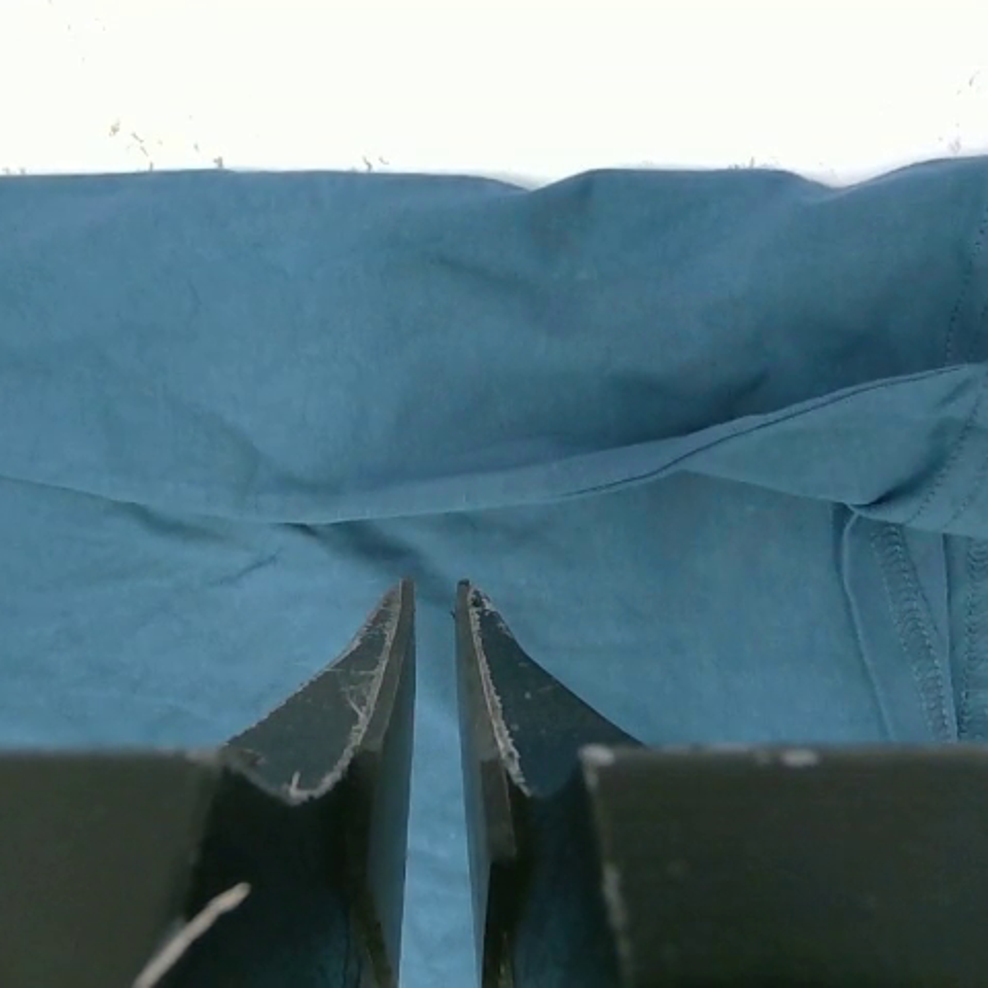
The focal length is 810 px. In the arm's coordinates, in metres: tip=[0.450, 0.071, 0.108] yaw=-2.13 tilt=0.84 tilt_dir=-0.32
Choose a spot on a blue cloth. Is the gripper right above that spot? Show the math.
Blue cloth: pixel (130, 431)
Where the gripper would land: (518, 547)
Gap right in the picture ≈ -0.131 m
Gap up in the picture ≈ 0.035 m
Picture right, in the arm's axes = (cos(yaw), sin(yaw)) = (cos(-2.13), sin(-2.13)) = (-0.531, -0.848)
Picture up, in the arm's axes = (-sin(yaw), cos(yaw)) = (0.848, -0.531)
Move = gap right * picture right + gap up * picture up = -0.131 * (-0.531, -0.848) + 0.035 * (0.848, -0.531) = (0.099, 0.093) m
Target = tip + move = (0.450, 0.071) + (0.099, 0.093) = (0.549, 0.164) m
Length of the move = sqrt(0.099^2 + 0.093^2) = 0.136 m
Lined up (within 0.02 m)? 0.136 >= 0.02, so no
